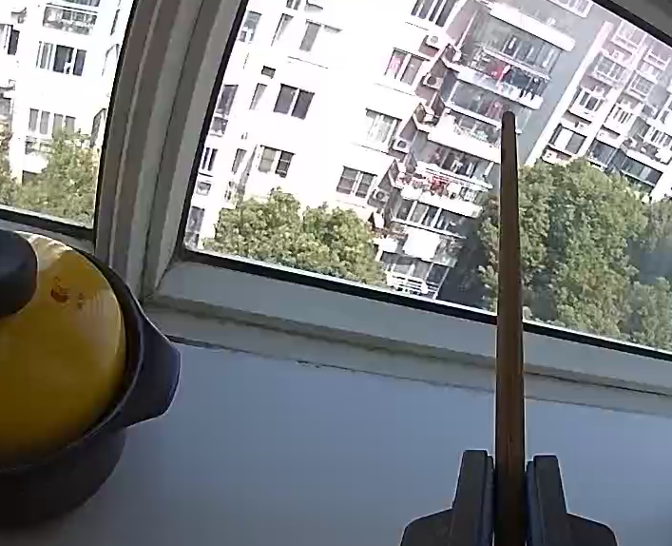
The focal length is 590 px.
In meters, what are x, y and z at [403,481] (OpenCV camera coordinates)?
(0.040, 0.135, 0.365)

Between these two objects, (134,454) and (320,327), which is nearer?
(134,454)

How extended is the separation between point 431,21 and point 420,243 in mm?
177

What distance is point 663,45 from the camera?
36.1cm

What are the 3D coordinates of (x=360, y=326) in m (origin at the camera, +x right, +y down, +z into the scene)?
(0.019, 0.042, 0.458)

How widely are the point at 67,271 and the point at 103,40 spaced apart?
0.166 metres

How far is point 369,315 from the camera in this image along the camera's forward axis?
1.540 ft

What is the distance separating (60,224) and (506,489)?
1.352 ft

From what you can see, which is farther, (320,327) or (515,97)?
(320,327)

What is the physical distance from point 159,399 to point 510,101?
11.86 inches

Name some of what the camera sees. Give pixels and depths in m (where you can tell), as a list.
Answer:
- brown chopstick (508, 292)
- yellow lid (0, 349): 0.230 m

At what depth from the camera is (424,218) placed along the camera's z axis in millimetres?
449

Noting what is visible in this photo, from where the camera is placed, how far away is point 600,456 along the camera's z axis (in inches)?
17.22

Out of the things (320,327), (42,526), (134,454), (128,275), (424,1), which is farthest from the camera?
(320,327)

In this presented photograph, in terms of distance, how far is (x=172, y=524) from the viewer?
0.293 meters

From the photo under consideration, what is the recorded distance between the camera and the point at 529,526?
0.086 meters

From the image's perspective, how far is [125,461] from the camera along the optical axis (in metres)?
0.315

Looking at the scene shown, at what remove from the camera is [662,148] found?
416 mm
